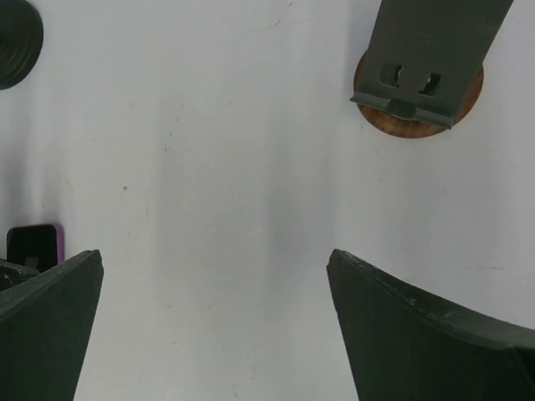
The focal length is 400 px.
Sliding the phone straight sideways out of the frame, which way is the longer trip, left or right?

Right.

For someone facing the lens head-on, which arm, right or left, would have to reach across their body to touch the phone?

Left.

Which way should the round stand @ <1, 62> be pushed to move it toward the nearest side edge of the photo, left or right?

Left.

